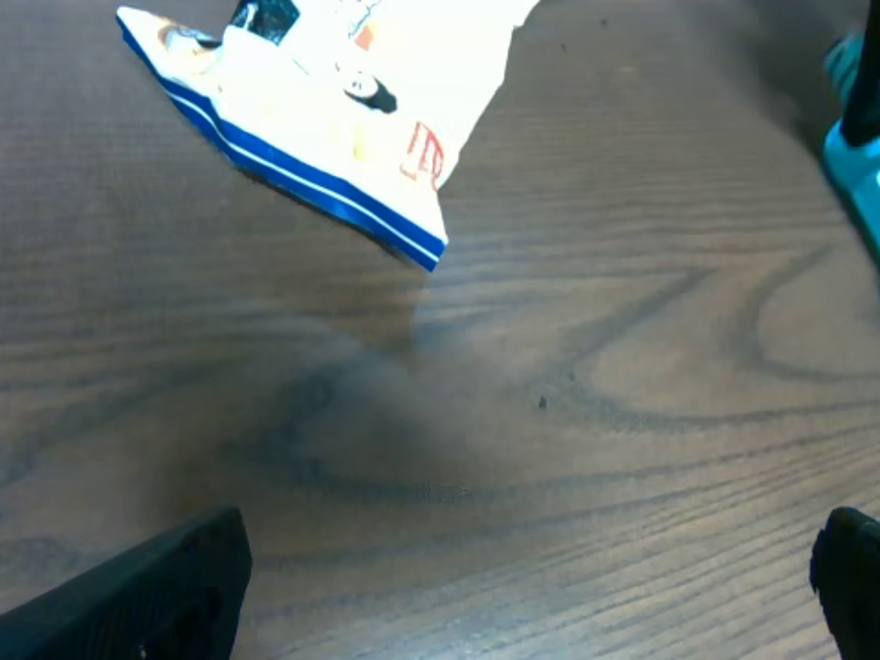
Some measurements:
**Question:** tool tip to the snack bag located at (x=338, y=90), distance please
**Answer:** 174 mm

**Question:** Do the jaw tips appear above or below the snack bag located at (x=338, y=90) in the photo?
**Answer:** below

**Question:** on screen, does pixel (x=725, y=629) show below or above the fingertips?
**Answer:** below

